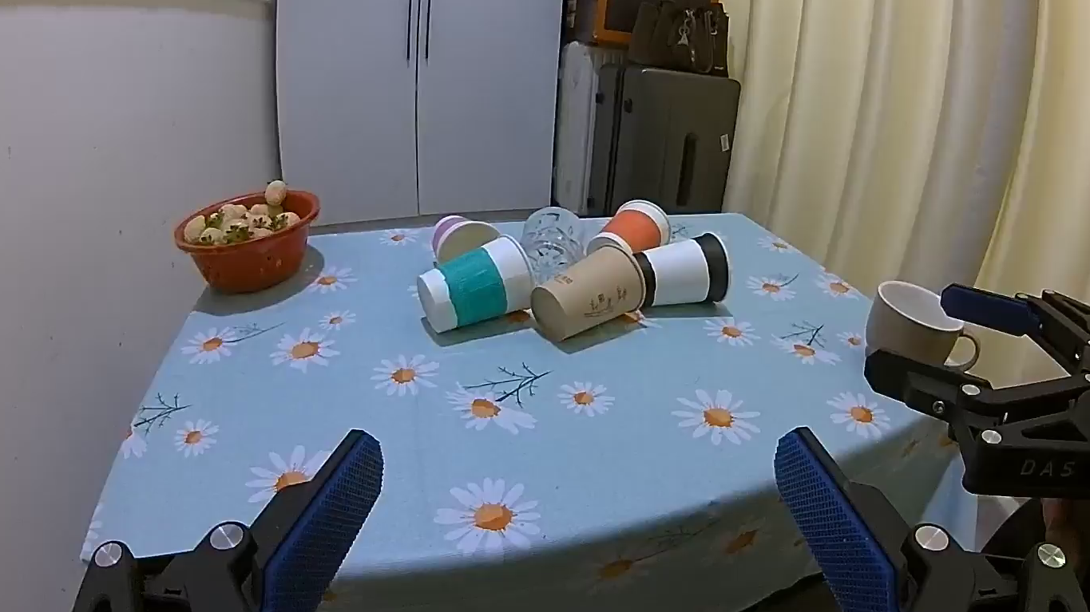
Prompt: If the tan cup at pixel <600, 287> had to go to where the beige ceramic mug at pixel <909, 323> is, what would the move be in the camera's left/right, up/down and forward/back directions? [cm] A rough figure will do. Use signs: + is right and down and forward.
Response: (28, 3, -5)

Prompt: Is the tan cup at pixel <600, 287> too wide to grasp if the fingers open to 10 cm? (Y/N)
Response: N

